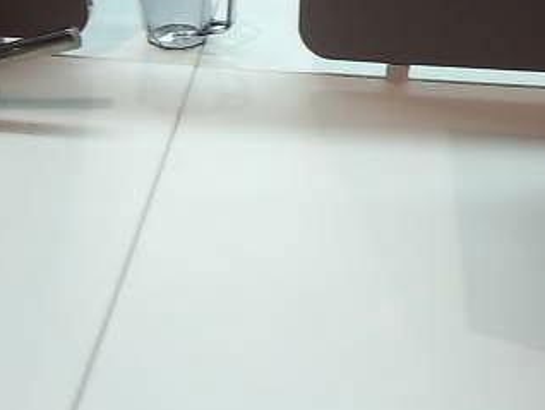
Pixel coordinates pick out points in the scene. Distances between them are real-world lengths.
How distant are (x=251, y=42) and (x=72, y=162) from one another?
10.86 inches

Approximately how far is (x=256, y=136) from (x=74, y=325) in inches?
10.07

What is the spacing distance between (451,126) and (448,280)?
0.707 feet

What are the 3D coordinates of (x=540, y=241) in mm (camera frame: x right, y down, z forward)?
(200, 27, 571)

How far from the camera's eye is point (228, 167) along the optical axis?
2.106ft

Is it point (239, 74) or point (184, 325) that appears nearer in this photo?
point (184, 325)

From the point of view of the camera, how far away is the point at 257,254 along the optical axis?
1.814 ft

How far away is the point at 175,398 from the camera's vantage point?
0.449 metres

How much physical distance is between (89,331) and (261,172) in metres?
0.209

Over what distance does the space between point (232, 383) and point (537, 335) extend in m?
0.198

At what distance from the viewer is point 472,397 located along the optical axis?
452 mm

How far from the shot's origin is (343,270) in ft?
1.780

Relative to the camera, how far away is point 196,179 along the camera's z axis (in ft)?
2.058

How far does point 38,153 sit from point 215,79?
194mm

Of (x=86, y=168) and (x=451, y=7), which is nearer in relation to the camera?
(x=86, y=168)

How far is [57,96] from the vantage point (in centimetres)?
72.9

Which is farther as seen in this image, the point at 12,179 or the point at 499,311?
the point at 12,179

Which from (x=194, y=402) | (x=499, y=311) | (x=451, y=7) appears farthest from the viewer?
(x=451, y=7)

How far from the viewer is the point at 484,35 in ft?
2.361

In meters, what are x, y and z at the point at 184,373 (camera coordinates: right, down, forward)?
(-0.052, 0.100, 0.465)

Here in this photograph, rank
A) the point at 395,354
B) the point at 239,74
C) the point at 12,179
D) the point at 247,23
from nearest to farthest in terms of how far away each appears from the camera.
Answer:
the point at 395,354 < the point at 12,179 < the point at 239,74 < the point at 247,23

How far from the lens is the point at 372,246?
1.851ft

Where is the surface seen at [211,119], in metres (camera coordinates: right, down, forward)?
(-0.055, -0.077, 0.703)
